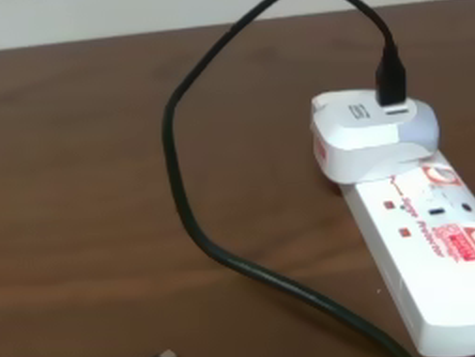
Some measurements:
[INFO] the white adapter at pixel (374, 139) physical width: 2.8 inches.
